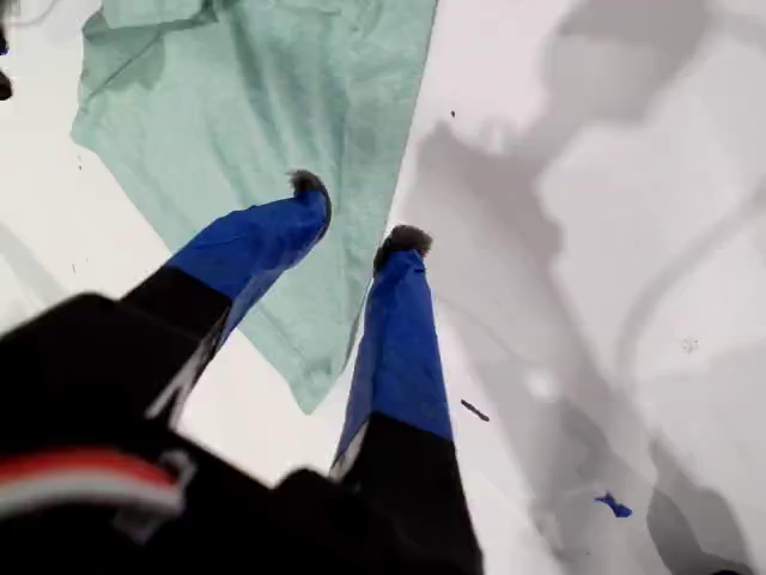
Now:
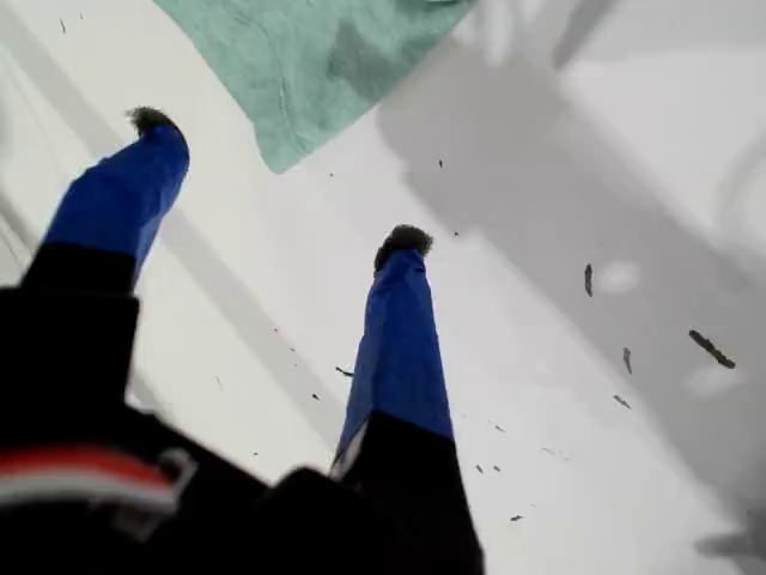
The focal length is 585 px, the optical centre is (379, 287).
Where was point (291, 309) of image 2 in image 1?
[229, 412]
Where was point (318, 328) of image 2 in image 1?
[249, 422]
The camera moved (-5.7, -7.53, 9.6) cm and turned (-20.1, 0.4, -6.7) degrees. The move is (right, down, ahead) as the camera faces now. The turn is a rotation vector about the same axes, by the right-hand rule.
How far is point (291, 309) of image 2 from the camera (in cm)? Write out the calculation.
Match in image 1: (229, 412)
Lens distortion: small
With the camera's turn undone = (229, 412) rotated by (20.1, -0.4, 6.7) degrees = (224, 186)
Disparity in y = 186 - 309 = -123 px
Pixels from centre = 186 - 287 = -101 px
Depth = (focal length * move down - pixels from centre * move ahead) / disparity = (585 * (-7.53) - (-101) * 9.6) / (-123) = (-4405.05 - (-969.6)) / (-123) = -3435.45 / (-123) = 27.9 cm
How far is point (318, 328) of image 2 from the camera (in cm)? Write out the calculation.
Match in image 1: (249, 422)
Lens distortion: small
With the camera's turn undone = (249, 422) rotated by (20.1, -0.4, 6.7) degrees = (244, 198)
Disparity in y = 198 - 328 = -130 px
Pixels from centre = 198 - 287 = -89 px
Depth = (focal length * move down - pixels from centre * move ahead) / disparity = (585 * (-7.53) - (-89) * 9.6) / (-130) = (-4405.05 - (-854.4)) / (-130) = -3550.65 / (-130) = 27.3 cm
